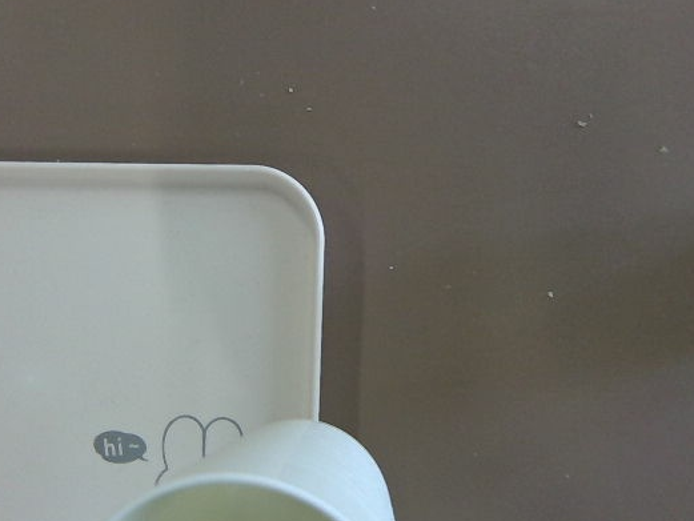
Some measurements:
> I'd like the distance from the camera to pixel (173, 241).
Depth: 12.0 in.
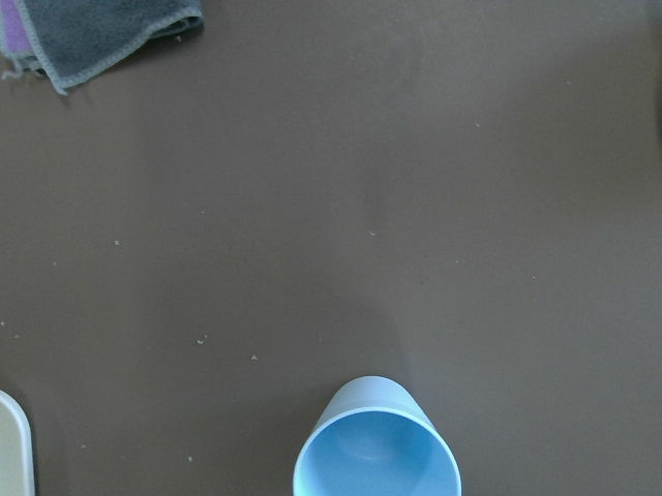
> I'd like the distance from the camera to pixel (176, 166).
Depth: 12.0 in.
